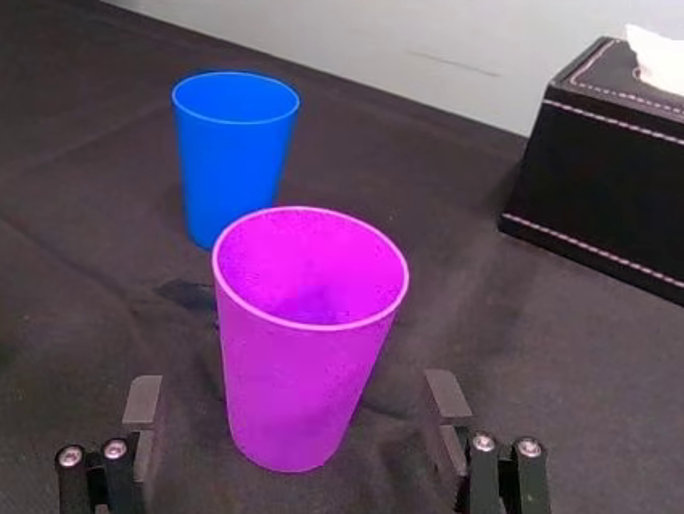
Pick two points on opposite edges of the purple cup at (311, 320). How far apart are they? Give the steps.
Actual size: about 9.4 cm
Edge pixels: (311, 208), (311, 469)
Size in the image = 469 - 208 = 261 px
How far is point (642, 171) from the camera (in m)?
0.316
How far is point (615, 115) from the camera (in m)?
0.314
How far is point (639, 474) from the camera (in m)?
0.240
